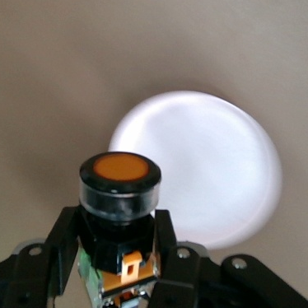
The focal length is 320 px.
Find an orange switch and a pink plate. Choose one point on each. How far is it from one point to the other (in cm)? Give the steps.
Orange switch: pixel (119, 197), depth ≈ 13.3 cm
Pink plate: pixel (212, 169), depth ≈ 36.9 cm
Offset in the image plane ≈ 9.7 cm
Depth offset = 36.9 - 13.3 = 23.6 cm
Distance = √(offset in the image plane² + depth offset²) = √(9.7² + 23.6²) = 25.5 cm
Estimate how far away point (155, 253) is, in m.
0.142
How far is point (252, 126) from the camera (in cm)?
34.1
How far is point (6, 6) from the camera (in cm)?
39.6
